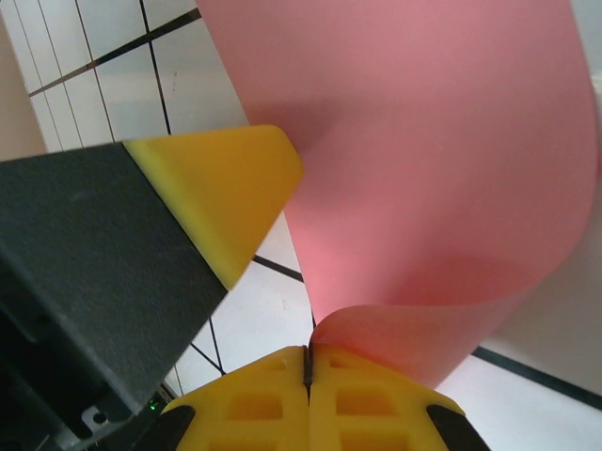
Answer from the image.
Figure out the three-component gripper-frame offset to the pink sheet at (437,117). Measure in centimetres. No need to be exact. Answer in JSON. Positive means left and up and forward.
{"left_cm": -3, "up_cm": 6, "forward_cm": 2}
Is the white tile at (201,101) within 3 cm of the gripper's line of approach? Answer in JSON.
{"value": false}
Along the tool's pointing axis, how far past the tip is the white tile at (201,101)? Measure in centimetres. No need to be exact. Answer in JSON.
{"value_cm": 10}
